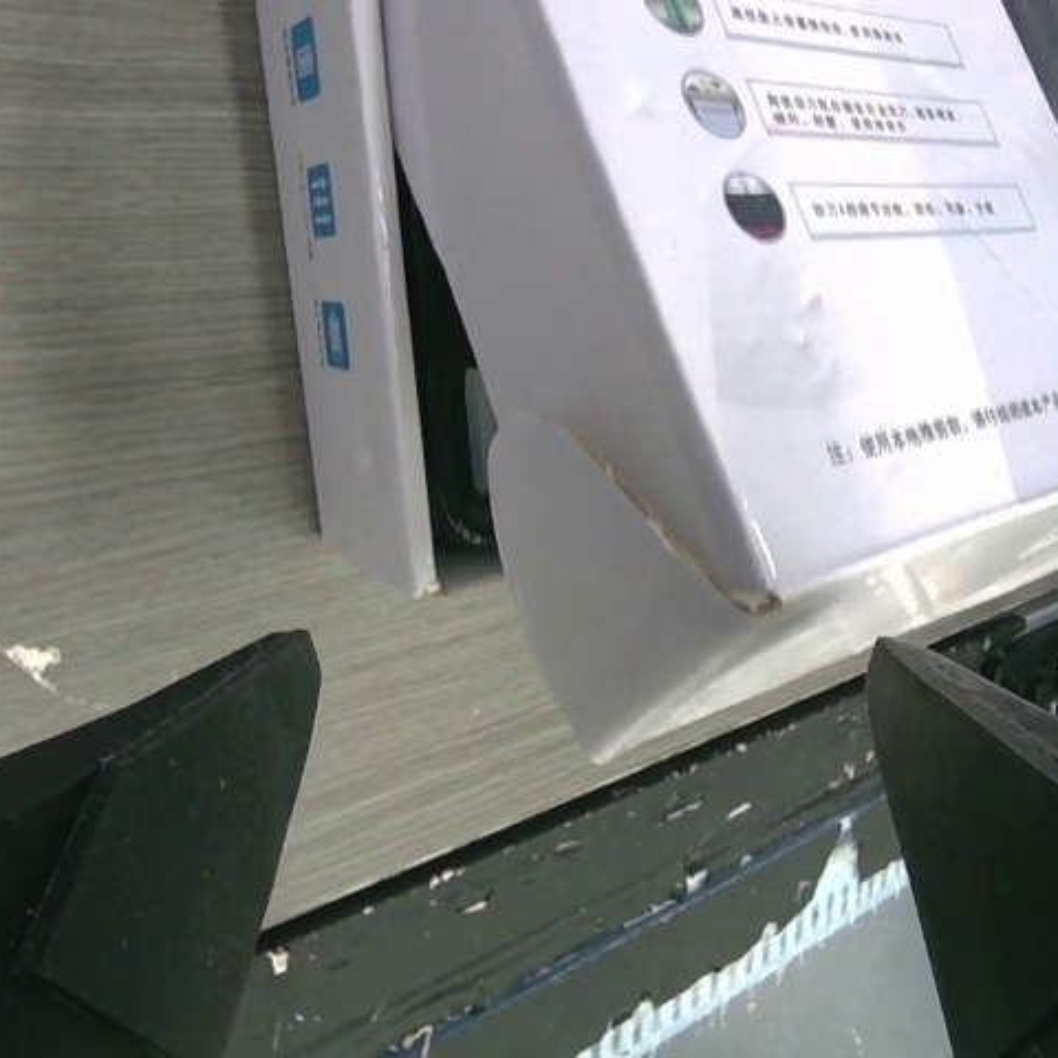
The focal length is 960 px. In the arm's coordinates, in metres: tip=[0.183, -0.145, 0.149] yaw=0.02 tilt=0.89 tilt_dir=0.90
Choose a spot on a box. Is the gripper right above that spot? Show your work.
Box: at (900, 325)
Spot straight below the gripper: (273, 508)
Error right in the image ~ 0.062 m
Error up in the image ~ 0.049 m
Image right, in the arm's axes = (cos(yaw), sin(yaw)) = (cos(0.02), sin(0.02)) = (1.000, 0.020)
Image up, in the arm's axes = (-sin(yaw), cos(yaw)) = (-0.020, 1.000)
Move = error right * image right + error up * image up = 0.062 * (1.000, 0.020) + 0.049 * (-0.020, 1.000) = (0.061, 0.050) m
Target = tip + move = (0.183, -0.145) + (0.061, 0.050) = (0.244, -0.095) m
Distance to move = sqrt(0.061**2 + 0.050**2) = 0.079 m
Lined up (within 0.02 m)? 0.079 >= 0.02, so no
